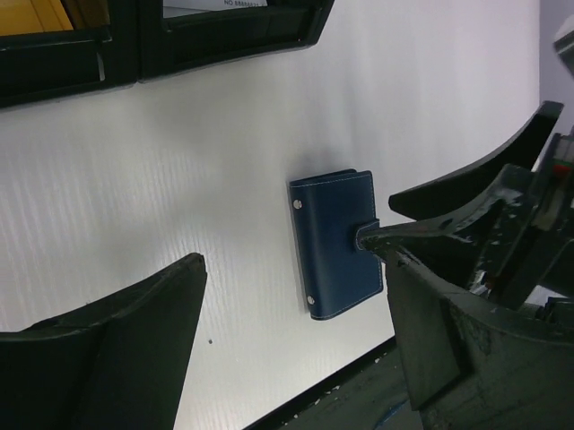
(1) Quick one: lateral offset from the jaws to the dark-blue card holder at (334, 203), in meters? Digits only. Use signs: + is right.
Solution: 0.030
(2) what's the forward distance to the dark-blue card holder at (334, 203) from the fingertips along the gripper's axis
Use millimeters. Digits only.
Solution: 94
